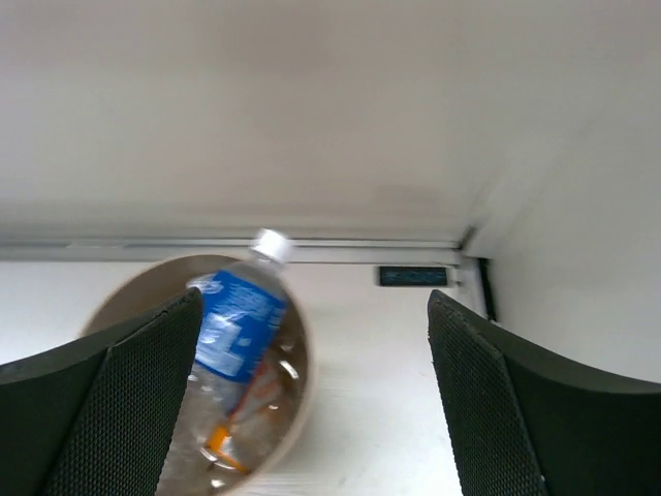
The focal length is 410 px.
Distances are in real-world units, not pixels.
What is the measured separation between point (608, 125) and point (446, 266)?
300 mm

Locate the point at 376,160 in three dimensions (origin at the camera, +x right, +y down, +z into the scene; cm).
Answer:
(5.4, -11.1, 48.1)

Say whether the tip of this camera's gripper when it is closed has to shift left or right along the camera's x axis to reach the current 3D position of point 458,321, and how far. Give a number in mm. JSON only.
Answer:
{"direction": "right", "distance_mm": 42}

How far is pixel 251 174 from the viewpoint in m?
0.503

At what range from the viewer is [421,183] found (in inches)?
20.39

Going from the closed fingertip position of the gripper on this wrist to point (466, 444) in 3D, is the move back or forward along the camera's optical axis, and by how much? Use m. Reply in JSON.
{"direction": "back", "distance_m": 0.044}

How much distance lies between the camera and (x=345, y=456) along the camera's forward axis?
0.498 metres

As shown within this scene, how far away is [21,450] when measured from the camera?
0.064 meters

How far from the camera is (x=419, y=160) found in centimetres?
48.0

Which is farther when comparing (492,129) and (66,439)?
(492,129)

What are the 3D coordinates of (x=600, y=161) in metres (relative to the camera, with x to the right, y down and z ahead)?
(0.262, -0.090, 0.388)

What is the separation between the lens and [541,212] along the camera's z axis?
499 millimetres

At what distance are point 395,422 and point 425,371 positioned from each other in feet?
0.257

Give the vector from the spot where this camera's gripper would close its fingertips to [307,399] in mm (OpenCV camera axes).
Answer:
(-11, 92, 154)

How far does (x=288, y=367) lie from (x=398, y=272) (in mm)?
276

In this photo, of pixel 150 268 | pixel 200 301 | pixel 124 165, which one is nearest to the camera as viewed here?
pixel 200 301

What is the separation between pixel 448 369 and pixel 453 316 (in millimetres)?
16

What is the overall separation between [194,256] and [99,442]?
11.15 inches

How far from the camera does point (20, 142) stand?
454 millimetres

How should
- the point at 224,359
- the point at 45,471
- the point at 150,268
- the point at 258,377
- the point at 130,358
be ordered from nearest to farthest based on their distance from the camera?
the point at 45,471 → the point at 130,358 → the point at 224,359 → the point at 150,268 → the point at 258,377

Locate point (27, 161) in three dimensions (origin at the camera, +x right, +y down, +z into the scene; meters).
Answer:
(-0.367, -0.112, 0.483)

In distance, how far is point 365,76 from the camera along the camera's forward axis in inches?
14.87

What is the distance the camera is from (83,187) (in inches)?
20.70

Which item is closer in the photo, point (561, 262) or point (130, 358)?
point (130, 358)

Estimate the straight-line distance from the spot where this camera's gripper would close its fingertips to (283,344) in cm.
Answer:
25.1

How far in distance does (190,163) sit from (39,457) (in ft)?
1.507

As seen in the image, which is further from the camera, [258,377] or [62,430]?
[258,377]
